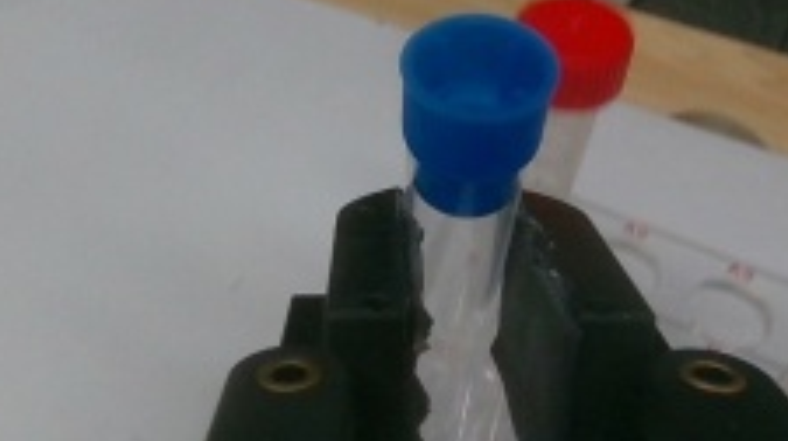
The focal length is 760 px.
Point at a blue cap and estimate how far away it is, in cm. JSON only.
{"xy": [478, 57], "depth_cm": 6.6}
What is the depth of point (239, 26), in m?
0.338
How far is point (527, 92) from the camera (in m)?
0.066
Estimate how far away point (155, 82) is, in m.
0.313
